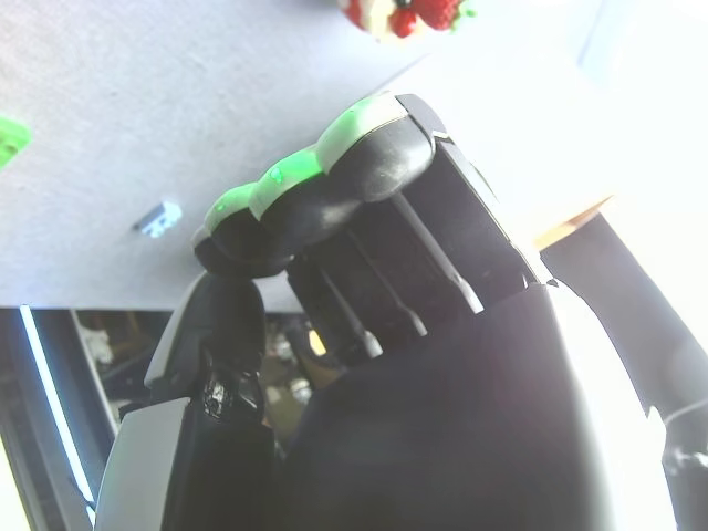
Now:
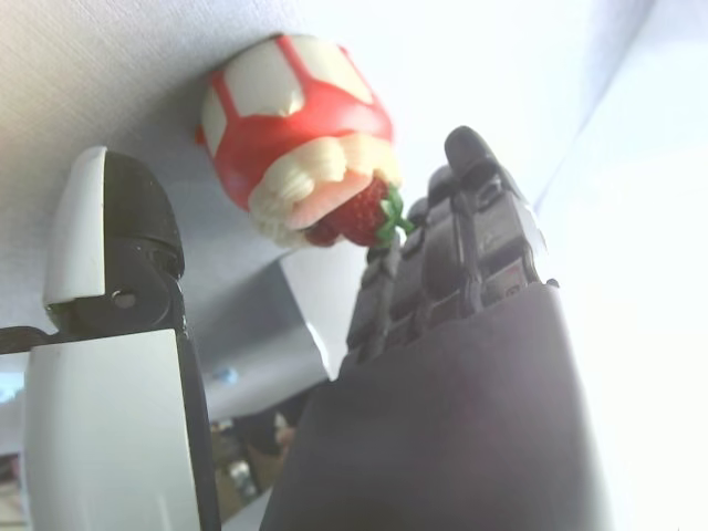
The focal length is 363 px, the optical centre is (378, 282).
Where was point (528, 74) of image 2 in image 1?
out of view
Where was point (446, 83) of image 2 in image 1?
out of view
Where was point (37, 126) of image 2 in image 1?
out of view
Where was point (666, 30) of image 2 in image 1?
out of view
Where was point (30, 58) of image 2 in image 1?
out of view
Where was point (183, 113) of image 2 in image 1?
out of view
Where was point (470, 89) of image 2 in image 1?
out of view
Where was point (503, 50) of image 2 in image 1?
out of view
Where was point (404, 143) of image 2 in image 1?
out of view
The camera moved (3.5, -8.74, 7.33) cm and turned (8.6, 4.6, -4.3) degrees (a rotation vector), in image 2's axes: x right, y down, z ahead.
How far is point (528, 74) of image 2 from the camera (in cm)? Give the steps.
In image 1: out of view, so can't triangulate
Depth by eye ~ 19.7 cm
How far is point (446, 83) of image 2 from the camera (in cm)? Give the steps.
In image 1: out of view, so can't triangulate
Depth by eye ~ 17.1 cm
